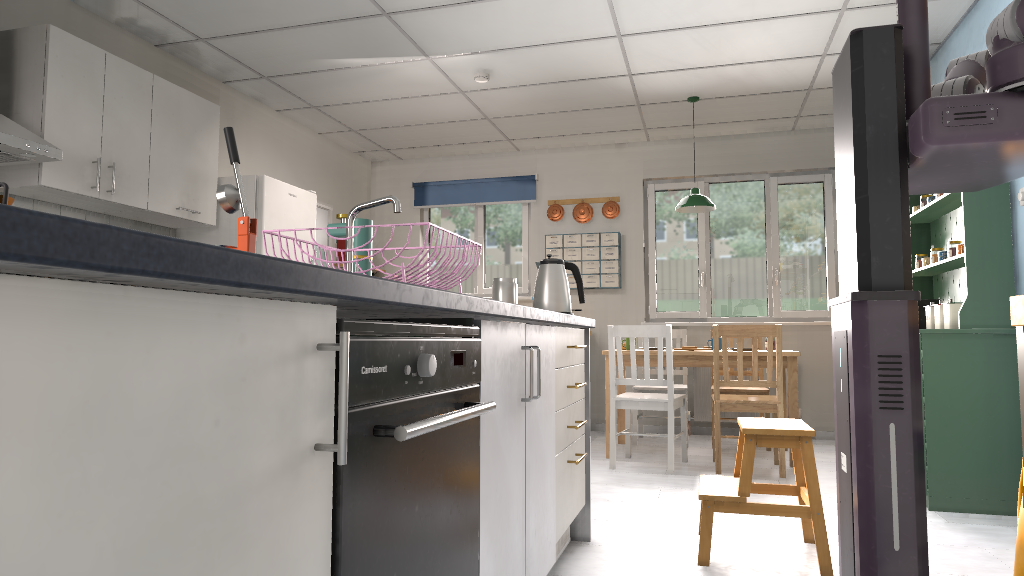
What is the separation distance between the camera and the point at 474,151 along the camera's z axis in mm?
6654

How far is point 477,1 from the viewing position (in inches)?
145.59

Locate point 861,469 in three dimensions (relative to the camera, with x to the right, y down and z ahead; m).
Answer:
(0.604, 0.313, 1.183)

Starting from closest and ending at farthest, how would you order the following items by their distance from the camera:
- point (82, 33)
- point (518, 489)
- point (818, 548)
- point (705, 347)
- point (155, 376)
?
point (155, 376), point (518, 489), point (818, 548), point (82, 33), point (705, 347)

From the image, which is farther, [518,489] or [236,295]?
[518,489]

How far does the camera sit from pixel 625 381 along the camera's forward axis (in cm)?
440.3

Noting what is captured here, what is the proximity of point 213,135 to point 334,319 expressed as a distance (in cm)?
385.3

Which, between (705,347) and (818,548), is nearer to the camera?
(818,548)

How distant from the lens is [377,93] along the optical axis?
5.094 m

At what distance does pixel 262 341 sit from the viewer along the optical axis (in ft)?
2.551

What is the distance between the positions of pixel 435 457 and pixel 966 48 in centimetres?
410.7

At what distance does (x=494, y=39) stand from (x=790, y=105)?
2.557m

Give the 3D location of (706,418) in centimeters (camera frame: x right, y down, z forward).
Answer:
(166.6, 111.8, 586.7)

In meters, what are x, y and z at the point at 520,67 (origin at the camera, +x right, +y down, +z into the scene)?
(0.057, -1.482, 4.604)

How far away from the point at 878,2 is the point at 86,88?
13.603 feet

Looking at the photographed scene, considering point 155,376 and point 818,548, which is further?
point 818,548

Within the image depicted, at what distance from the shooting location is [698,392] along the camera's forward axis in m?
5.906

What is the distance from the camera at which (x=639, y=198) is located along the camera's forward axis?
20.585ft

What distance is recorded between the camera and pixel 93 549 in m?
0.559

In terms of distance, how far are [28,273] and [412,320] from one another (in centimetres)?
104.1

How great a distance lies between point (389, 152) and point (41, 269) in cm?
635.9

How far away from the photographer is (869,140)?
121.7cm

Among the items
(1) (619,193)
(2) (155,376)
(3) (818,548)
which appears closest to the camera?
(2) (155,376)
